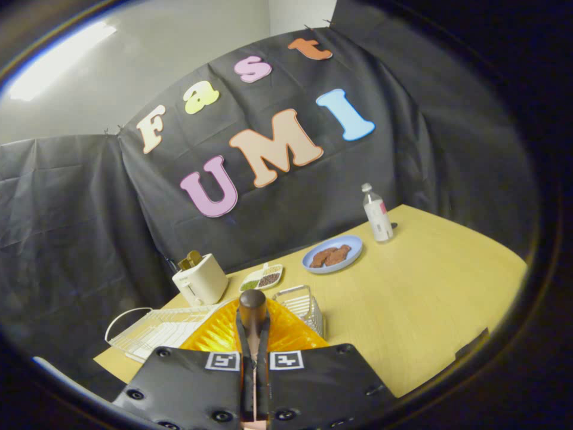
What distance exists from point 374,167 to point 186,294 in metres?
0.93

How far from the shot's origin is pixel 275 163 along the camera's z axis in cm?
86.6

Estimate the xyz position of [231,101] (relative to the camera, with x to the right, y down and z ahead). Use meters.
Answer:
(-0.253, -0.676, 0.819)

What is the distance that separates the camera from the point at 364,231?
0.67 metres

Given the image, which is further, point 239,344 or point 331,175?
point 331,175

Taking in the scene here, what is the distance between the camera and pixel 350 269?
0.48m

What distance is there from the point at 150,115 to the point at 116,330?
1.47m

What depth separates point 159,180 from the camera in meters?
0.94

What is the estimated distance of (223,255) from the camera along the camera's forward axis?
39.14 inches

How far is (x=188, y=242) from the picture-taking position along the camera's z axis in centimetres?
99.3

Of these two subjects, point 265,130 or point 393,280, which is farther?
point 265,130

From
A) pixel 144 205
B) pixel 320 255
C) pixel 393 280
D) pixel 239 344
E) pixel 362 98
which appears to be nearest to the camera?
pixel 239 344

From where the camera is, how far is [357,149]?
769 millimetres

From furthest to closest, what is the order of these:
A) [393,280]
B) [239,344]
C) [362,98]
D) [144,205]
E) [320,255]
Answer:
1. [144,205]
2. [362,98]
3. [320,255]
4. [393,280]
5. [239,344]

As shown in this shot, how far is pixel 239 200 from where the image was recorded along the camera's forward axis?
0.93 meters

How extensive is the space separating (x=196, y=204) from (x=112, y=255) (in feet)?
1.85

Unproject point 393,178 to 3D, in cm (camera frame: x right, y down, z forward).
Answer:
(46.4, -17.8, 74.0)

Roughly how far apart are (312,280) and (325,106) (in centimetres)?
81.5

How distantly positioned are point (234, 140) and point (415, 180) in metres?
0.86

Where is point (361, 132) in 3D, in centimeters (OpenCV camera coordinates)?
(34.2, -40.8, 74.4)

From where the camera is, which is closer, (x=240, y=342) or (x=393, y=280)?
(x=240, y=342)

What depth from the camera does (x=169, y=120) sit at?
88.2 centimetres

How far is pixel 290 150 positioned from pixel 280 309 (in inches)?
32.66
